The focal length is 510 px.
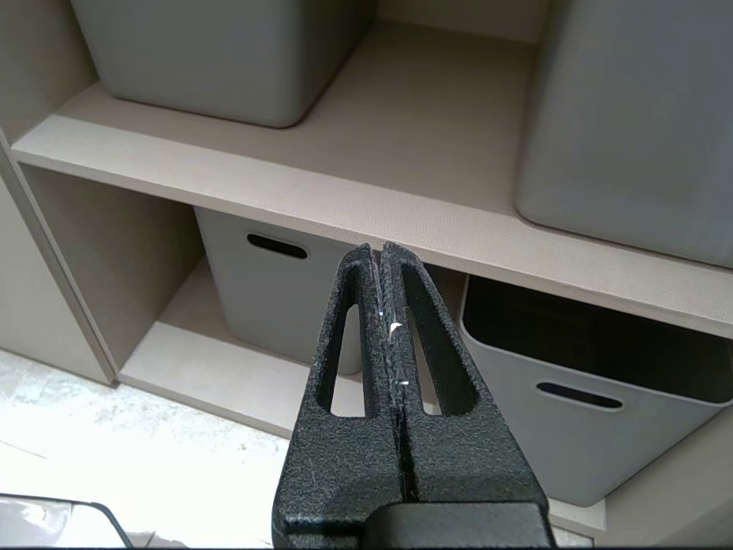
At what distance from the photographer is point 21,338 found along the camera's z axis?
2.471ft

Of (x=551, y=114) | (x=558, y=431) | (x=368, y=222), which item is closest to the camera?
(x=551, y=114)

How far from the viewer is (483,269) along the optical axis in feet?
1.387

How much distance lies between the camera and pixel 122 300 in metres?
0.729

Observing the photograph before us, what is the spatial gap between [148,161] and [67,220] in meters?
0.181

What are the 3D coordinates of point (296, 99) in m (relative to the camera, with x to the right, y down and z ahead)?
(-0.071, -0.174, 0.503)

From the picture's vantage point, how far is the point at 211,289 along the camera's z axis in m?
0.899

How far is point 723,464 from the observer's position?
0.484 metres

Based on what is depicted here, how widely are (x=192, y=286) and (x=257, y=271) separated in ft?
0.943

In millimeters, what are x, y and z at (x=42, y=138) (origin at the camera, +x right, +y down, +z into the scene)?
(-323, -136, 489)

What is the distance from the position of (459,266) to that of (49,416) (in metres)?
0.691

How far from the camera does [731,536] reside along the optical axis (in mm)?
503

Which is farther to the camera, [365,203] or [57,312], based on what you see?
[57,312]

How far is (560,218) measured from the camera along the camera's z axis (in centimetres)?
43.0

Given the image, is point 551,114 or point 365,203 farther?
point 365,203

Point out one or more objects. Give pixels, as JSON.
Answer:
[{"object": "grey plastic storage bins", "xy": [590, 394]}]

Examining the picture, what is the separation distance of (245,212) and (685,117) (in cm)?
33.6

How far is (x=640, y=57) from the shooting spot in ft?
1.063
